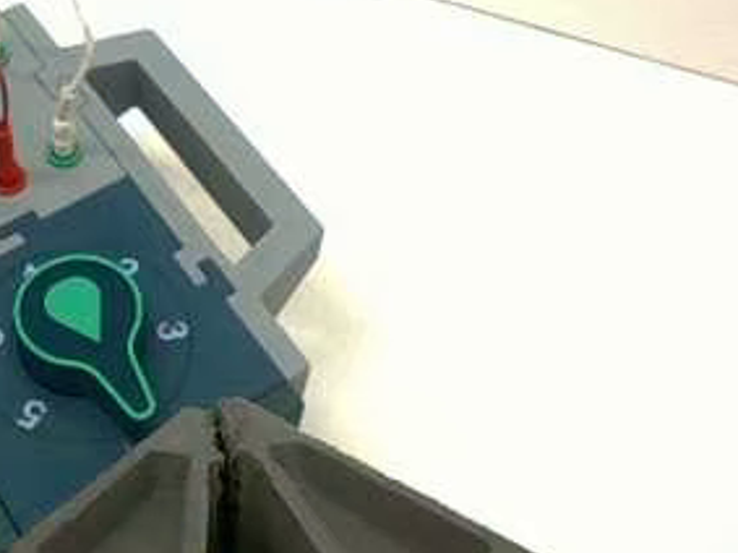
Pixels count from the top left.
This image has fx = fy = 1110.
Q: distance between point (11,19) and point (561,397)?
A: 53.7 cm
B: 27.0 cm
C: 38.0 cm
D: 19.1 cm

B

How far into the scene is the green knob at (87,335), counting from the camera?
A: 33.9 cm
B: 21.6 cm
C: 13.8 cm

A

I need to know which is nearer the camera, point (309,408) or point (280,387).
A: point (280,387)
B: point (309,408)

A

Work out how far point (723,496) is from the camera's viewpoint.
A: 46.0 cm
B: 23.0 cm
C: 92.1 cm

A

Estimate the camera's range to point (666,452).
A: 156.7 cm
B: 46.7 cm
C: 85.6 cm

B

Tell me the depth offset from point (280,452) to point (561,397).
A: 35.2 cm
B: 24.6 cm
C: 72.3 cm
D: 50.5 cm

A

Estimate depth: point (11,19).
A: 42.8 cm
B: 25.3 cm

A

